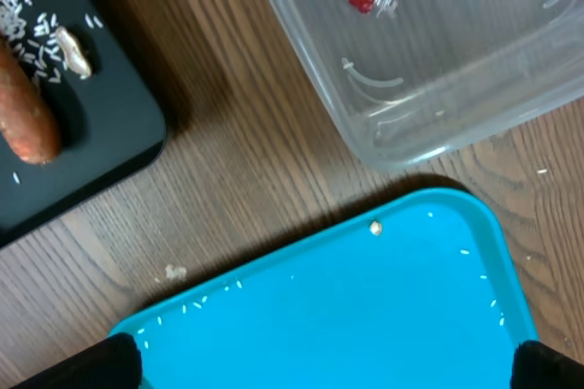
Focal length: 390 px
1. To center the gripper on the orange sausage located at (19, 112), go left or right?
Left, no doubt.
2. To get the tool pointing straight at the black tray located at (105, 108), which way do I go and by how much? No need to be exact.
Slide 137 mm to the left and 27 mm up.
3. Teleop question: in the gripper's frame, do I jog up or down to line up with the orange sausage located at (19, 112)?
In the gripper's frame, the vertical direction toward the orange sausage located at (19, 112) is up.
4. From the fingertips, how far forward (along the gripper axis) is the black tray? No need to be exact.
The black tray is 173 mm ahead.
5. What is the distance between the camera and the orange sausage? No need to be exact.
216 mm or so.
